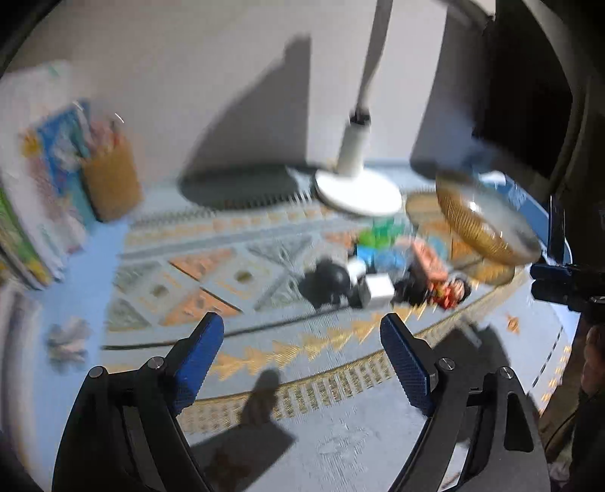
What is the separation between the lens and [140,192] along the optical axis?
32.8cm

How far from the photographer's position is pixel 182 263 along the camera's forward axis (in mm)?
251

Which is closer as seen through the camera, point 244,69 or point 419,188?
point 244,69

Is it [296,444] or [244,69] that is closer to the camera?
[296,444]

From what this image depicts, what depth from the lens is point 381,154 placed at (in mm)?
465

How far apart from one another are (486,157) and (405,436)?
0.835 meters

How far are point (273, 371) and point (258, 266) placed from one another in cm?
12.0

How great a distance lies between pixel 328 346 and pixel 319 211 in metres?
0.207

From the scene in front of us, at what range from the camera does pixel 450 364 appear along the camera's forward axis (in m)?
0.063

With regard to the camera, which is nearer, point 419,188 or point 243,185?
point 243,185

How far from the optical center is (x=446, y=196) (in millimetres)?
307

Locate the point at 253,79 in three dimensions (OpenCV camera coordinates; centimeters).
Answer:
(-7.3, -27.5, 28.9)

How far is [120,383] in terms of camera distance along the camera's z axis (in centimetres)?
5.4

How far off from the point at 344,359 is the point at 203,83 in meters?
0.413

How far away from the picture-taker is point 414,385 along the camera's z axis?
6.6cm

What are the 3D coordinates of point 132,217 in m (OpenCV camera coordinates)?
(-0.267, -0.057, 0.299)

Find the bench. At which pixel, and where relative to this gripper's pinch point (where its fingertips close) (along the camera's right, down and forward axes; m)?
(340, 446), offset (0.033, 0.121, 0.007)

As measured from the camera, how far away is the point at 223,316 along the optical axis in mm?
213
